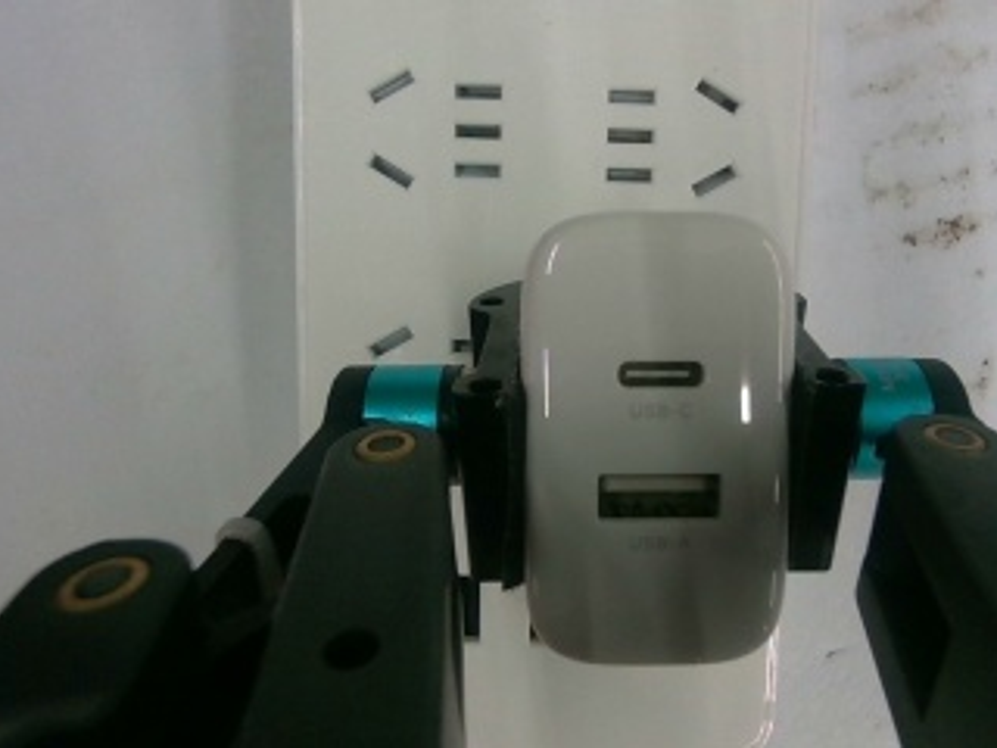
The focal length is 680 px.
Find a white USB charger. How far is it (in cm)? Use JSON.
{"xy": [655, 469], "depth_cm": 7.4}
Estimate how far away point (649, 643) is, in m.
0.077
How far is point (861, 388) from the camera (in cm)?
7.5
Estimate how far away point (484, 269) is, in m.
0.115
